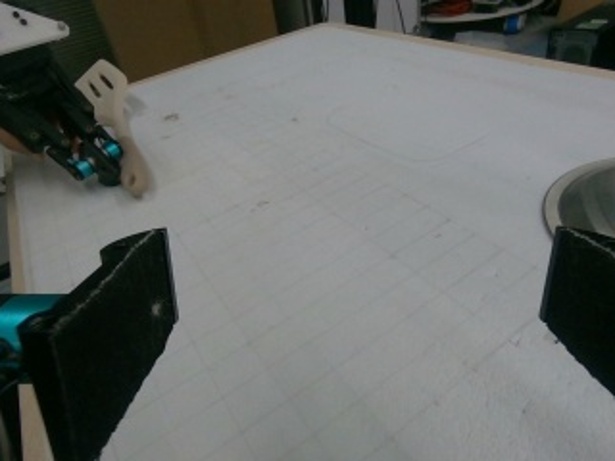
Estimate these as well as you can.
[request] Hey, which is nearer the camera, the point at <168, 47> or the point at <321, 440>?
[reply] It's the point at <321, 440>.
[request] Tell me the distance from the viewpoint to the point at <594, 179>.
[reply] 10.4 inches, roughly.
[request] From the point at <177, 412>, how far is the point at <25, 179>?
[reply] Approximately 13.3 inches.
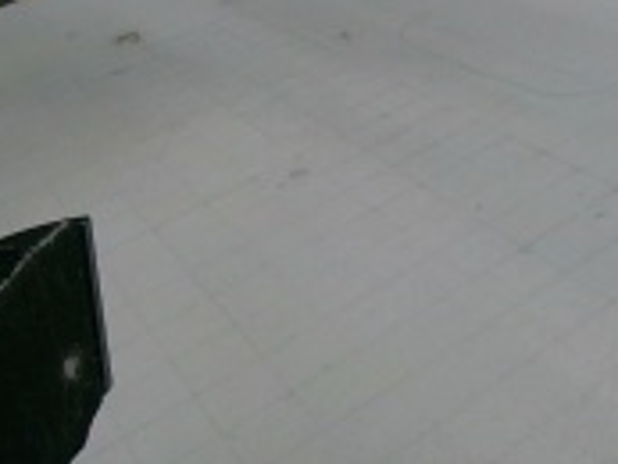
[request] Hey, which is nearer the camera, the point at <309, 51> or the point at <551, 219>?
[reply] It's the point at <551, 219>.
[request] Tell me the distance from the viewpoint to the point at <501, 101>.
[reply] 13.7 inches, roughly.
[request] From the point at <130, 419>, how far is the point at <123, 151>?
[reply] Approximately 7.1 inches.
